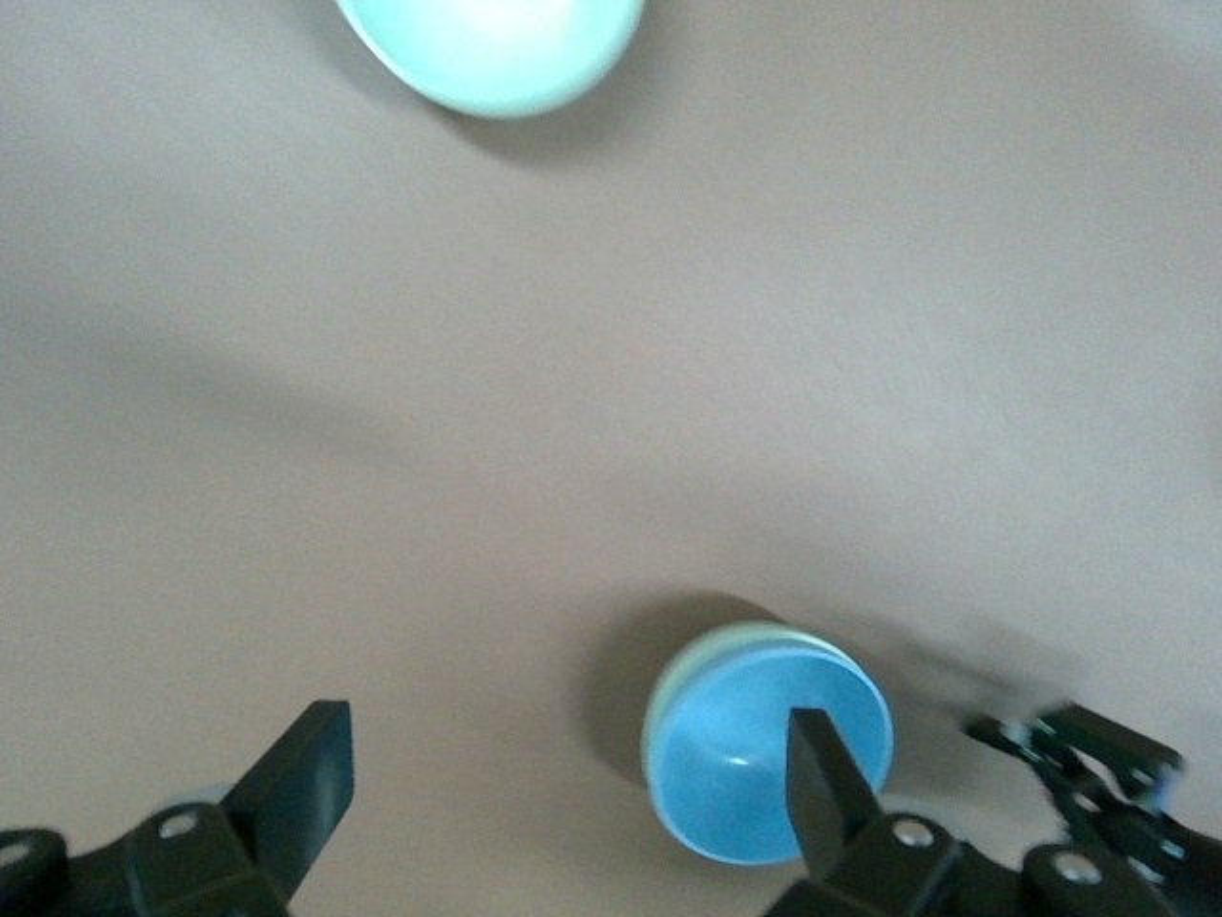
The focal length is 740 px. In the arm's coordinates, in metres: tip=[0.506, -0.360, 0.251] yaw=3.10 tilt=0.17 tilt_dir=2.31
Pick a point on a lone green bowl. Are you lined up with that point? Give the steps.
Lone green bowl: pixel (495, 46)
Where the gripper would land: (543, 484)
Error right in the picture ≈ -0.015 m
Error up in the picture ≈ 0.220 m
Picture right, in the arm's axes = (cos(yaw), sin(yaw)) = (cos(3.10), sin(3.10)) = (-0.999, 0.042)
Picture up, in the arm's axes = (-sin(yaw), cos(yaw)) = (-0.042, -0.999)
Move = error right × picture right + error up × picture up = -0.015 × (-0.999, 0.042) + 0.220 × (-0.042, -0.999) = (0.006, -0.220) m
New position = tip + move = (0.506, -0.360) + (0.006, -0.220) = (0.512, -0.580) m
Length of the move = √(0.006² + (-0.220)²) = 0.220 m
Lined up (within 0.02 m)? 0.220 ≥ 0.02, so no
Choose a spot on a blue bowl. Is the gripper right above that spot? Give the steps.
Blue bowl: pixel (755, 763)
Where the gripper would land: (543, 484)
Error right in the picture ≈ 0.122 m
Error up in the picture ≈ -0.177 m
Picture right, in the arm's axes = (cos(yaw), sin(yaw)) = (cos(3.10), sin(3.10)) = (-0.999, 0.042)
Picture up, in the arm's axes = (-sin(yaw), cos(yaw)) = (-0.042, -0.999)
Move = error right × picture right + error up × picture up = 0.122 × (-0.999, 0.042) + (-0.177) × (-0.042, -0.999) = (-0.114, 0.182) m
New position = tip + move = (0.506, -0.360) + (-0.114, 0.182) = (0.392, -0.178) m
Length of the move = √((-0.114)² + 0.182²) = 0.215 m
Lined up (within 0.02 m)? 0.215 ≥ 0.02, so no
